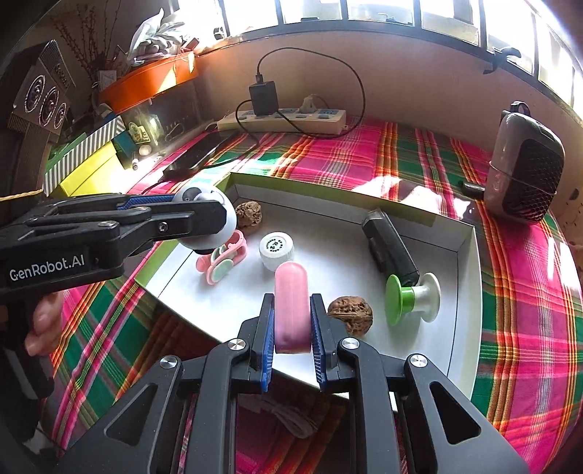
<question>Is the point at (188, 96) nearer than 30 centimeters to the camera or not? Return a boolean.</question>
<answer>False</answer>
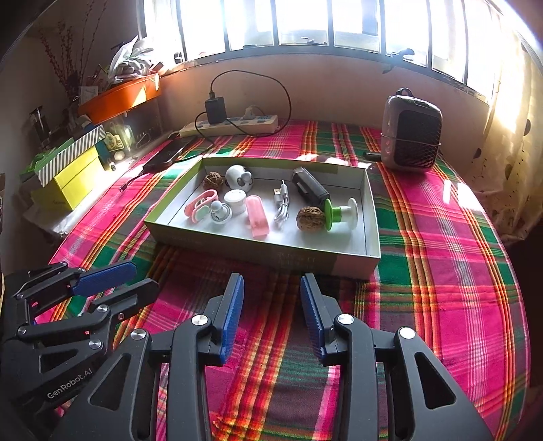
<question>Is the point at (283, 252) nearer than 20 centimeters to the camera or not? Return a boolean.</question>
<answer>True</answer>
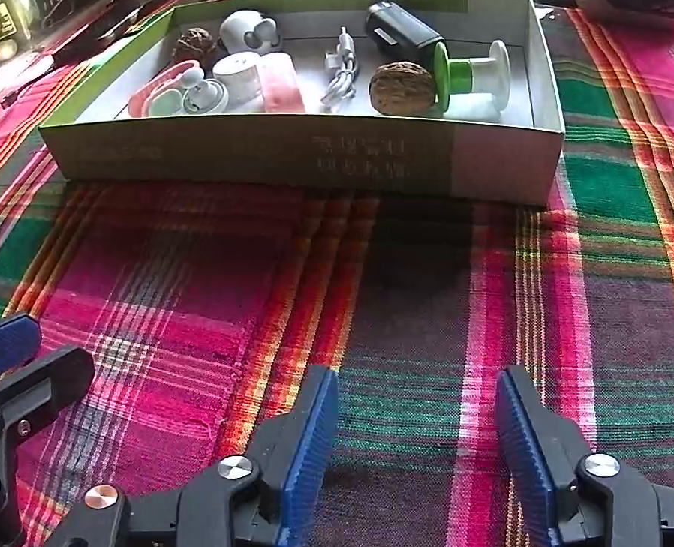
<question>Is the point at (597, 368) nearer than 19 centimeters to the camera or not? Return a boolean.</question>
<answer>True</answer>
